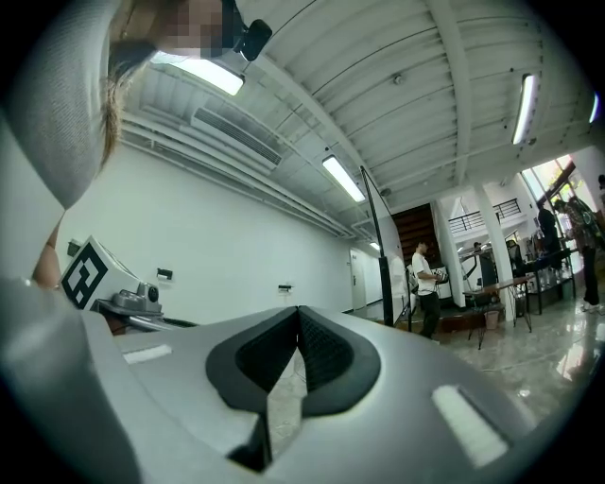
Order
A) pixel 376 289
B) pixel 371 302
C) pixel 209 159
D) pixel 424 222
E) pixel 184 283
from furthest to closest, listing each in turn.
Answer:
pixel 376 289, pixel 371 302, pixel 424 222, pixel 209 159, pixel 184 283

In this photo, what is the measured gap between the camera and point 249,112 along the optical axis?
46.62 inches

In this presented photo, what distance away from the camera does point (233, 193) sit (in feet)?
6.71

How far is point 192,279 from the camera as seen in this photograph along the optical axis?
137.4cm

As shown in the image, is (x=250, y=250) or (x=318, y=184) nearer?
(x=250, y=250)

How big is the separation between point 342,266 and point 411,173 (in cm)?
271.0

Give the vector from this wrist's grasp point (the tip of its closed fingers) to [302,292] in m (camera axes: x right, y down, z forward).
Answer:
(0.056, 0.930, 2.380)

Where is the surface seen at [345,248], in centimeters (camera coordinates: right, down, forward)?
(138.9, 29.4, 416.7)

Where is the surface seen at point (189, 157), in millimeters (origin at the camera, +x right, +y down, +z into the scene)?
(-1522, -1125, 1531)

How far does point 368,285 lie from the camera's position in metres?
4.63

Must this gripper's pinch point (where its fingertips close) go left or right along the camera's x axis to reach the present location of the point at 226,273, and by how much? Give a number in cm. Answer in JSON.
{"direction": "left", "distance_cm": 92.3}

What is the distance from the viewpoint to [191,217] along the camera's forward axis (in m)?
1.54

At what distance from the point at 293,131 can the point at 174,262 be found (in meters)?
2.08

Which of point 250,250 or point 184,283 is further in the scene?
point 250,250

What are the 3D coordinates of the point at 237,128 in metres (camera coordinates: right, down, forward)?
(-0.723, -1.297, 1.354)

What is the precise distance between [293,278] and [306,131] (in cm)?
223.1

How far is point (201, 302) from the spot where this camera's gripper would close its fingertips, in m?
1.82

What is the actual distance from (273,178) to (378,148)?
1703 millimetres

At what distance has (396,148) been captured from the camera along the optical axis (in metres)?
1.62

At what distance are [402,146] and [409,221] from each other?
2266mm

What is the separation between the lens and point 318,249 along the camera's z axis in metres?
3.18

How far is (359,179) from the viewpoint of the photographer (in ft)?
7.49

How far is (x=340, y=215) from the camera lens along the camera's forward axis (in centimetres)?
349.2

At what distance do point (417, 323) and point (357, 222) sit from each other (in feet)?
8.29

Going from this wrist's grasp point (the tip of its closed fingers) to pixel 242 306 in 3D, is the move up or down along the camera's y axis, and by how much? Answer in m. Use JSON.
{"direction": "down", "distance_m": 0.844}

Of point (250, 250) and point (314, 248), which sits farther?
point (314, 248)

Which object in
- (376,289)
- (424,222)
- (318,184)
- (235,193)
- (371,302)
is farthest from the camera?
(376,289)
